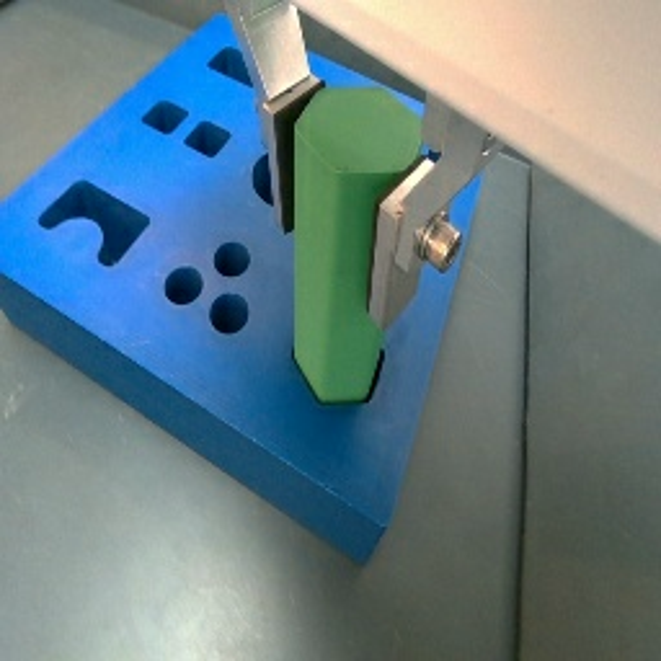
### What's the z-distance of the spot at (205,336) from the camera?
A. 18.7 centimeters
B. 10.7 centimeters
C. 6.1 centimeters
A

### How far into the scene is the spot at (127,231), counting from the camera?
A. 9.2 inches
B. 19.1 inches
A

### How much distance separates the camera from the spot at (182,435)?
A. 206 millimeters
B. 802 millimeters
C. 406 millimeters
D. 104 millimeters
A

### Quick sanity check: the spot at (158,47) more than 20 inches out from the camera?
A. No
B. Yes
A

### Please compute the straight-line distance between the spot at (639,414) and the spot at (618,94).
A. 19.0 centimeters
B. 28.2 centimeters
A

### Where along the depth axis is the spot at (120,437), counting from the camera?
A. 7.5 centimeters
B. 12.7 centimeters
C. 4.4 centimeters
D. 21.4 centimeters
D

